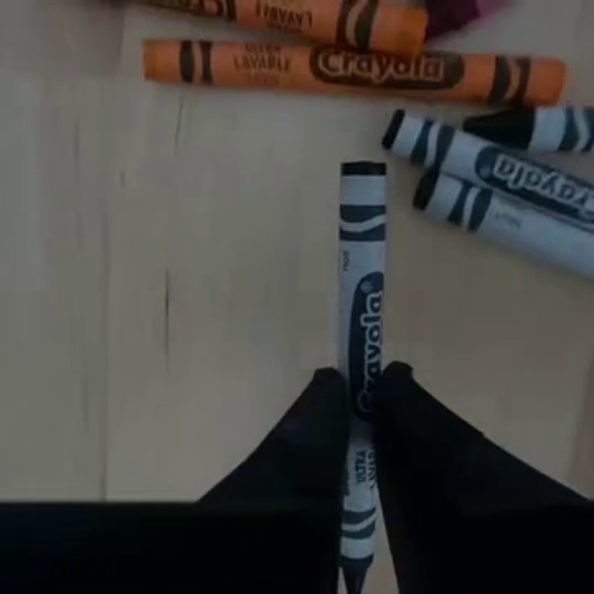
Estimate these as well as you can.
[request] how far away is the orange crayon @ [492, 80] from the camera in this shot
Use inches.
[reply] Depth: 4.0 inches.
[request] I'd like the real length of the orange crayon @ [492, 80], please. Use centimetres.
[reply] About 8.3 centimetres, I think.
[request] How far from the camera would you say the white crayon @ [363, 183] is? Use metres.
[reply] The camera is 0.094 metres from the white crayon @ [363, 183].
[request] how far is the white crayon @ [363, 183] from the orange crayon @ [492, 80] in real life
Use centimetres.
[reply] Around 3.4 centimetres.
